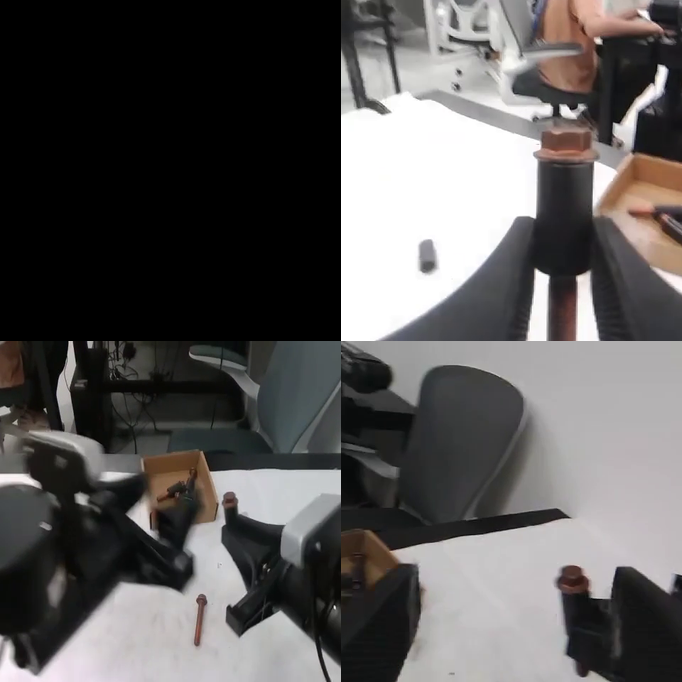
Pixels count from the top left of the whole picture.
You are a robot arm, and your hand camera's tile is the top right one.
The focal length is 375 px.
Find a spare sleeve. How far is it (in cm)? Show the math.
Position in the image: (427, 255)
Edges: (428, 239), (428, 272)
Span in the image = 272 - 239 = 33 px
True span: about 3.3 cm
Distance = focal length * true span / span in the image = 375 * 3.3 / 33 = 37.5 cm
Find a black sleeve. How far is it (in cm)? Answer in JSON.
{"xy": [563, 202], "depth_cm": 10.9}
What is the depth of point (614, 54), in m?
1.410
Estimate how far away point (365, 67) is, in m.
2.921
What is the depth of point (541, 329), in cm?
32.9
